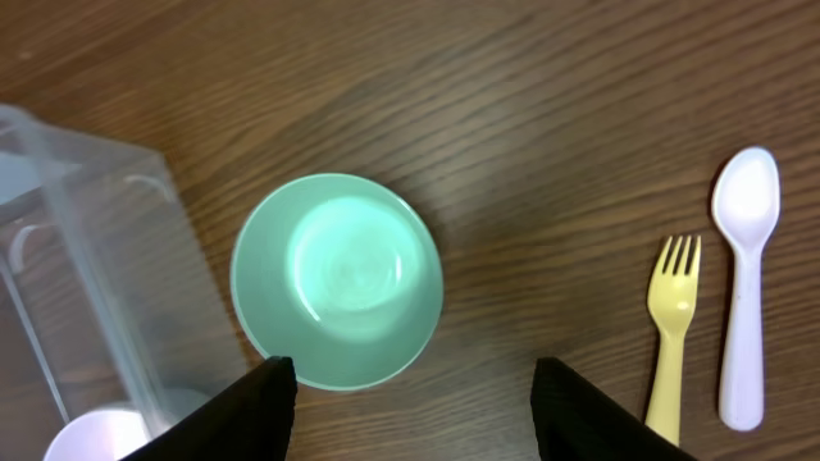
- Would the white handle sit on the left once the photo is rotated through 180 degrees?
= yes
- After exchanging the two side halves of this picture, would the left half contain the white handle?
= yes
